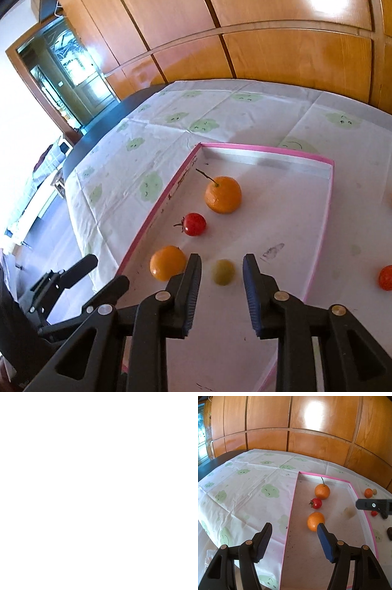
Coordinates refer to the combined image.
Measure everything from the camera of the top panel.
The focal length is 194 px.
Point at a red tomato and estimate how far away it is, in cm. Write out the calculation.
Position in the image: (195, 224)
Endpoints: (184, 216), (200, 235)
Size in the image = √((200 - 184)² + (235 - 216)²) = 25 px
Actual size ≈ 2.6 cm
Distance from the camera = focal length × actual size / size in the image = 194 × 2.6 / 25 = 20.2 cm
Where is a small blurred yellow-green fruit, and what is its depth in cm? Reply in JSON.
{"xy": [222, 272], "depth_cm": 17.8}
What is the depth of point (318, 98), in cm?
29.8
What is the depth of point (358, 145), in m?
0.219
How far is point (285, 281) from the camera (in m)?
0.162
